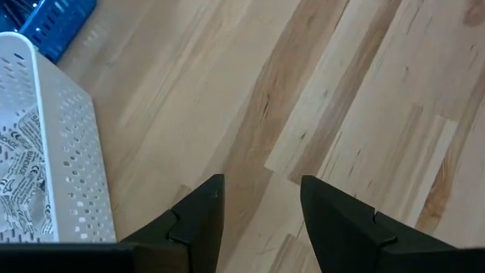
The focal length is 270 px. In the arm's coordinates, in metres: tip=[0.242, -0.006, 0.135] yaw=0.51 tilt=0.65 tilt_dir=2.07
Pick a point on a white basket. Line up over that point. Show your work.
White basket: pixel (15, 158)
Spot straight below the gripper: (248, 209)
Gap right in the image ~ -0.205 m
Gap up in the image ~ 0.044 m
Image right, in the arm's axes = (cos(yaw), sin(yaw)) = (cos(0.51), sin(0.51)) = (0.873, 0.488)
Image up, in the arm's axes = (-sin(yaw), cos(yaw)) = (-0.488, 0.873)
Move = gap right * image right + gap up * image up = -0.205 * (0.873, 0.488) + 0.044 * (-0.488, 0.873) = (-0.200, -0.062) m
New position = tip + move = (0.242, -0.006) + (-0.200, -0.062) = (0.042, -0.068) m
Distance to move = sqrt((-0.200)**2 + (-0.062)**2) = 0.209 m
Already lined up (within 0.02 m)? 0.209 >= 0.02, so no
